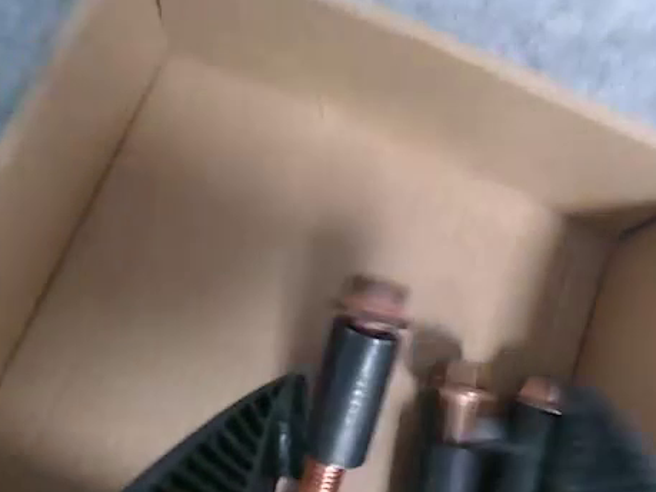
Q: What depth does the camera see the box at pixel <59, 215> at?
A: 16.9cm
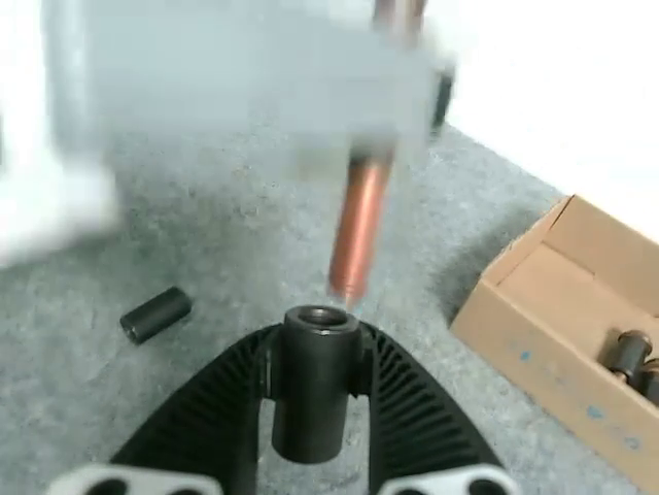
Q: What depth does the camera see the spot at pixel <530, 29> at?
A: 41.7cm
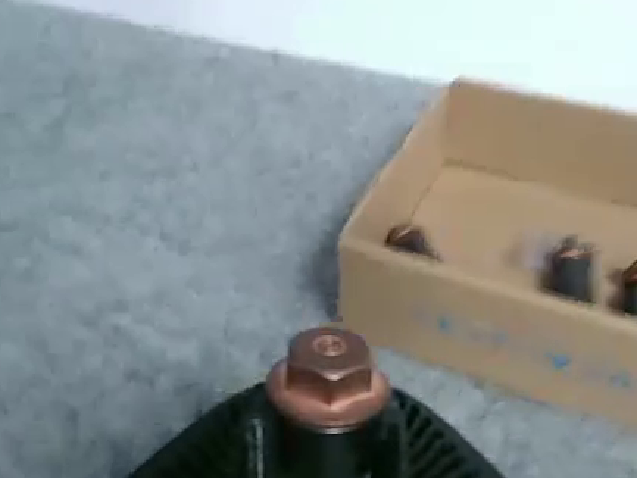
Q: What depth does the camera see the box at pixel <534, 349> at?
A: 23.4cm
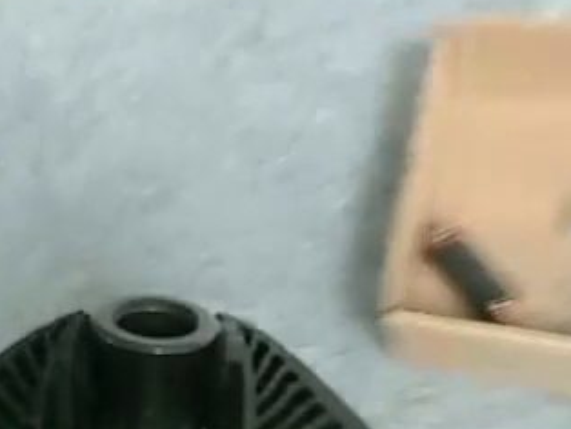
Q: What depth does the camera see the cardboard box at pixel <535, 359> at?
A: 31.4cm
